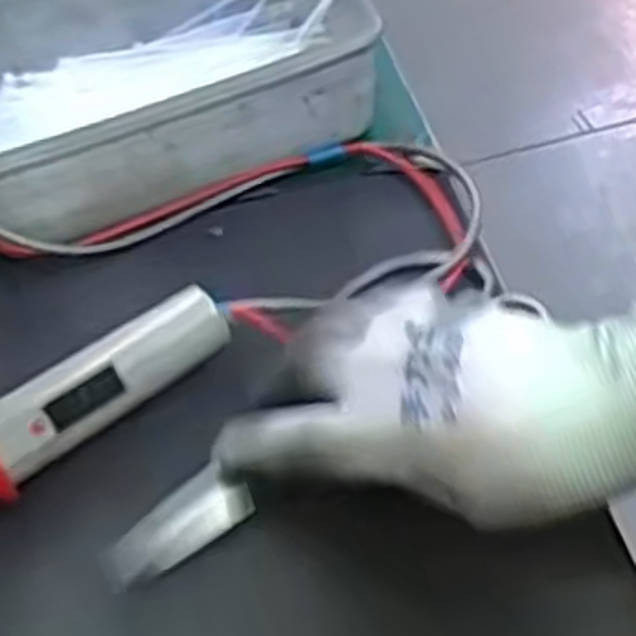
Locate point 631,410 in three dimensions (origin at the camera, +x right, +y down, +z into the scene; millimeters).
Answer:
(105, 31, 349)

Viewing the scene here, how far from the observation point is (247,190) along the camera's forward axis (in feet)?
1.774

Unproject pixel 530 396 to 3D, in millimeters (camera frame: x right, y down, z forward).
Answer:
(71, 26, 353)

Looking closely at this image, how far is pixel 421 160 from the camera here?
1.769 feet

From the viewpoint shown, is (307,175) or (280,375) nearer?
(280,375)

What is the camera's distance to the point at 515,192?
1.577 meters

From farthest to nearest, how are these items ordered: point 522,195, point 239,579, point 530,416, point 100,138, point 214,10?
point 522,195, point 214,10, point 100,138, point 239,579, point 530,416

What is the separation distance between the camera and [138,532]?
1.330ft

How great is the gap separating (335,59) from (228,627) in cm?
27.1

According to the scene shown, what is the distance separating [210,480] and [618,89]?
1471 millimetres

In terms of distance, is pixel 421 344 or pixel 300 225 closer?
pixel 421 344

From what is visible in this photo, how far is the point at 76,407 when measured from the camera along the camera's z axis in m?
0.426

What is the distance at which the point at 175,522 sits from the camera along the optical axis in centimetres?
40.7

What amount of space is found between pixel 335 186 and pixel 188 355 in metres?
0.139

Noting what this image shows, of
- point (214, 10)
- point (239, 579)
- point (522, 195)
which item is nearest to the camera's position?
point (239, 579)

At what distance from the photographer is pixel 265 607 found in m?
0.388

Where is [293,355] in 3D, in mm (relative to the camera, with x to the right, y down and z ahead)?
(-9, 14, 405)

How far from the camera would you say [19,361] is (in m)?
0.528

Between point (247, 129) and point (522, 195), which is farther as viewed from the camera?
point (522, 195)

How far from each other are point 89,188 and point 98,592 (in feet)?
0.658

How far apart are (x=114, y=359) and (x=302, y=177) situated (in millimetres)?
158

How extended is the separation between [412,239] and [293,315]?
0.103m

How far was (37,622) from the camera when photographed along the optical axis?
0.397 m
